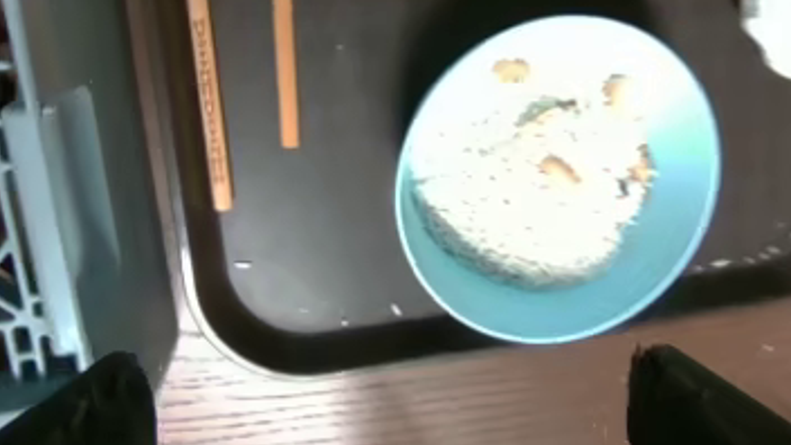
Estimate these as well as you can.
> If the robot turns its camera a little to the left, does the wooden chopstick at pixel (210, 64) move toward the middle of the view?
Yes
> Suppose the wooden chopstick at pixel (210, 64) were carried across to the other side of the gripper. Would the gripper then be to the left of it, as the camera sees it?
Yes
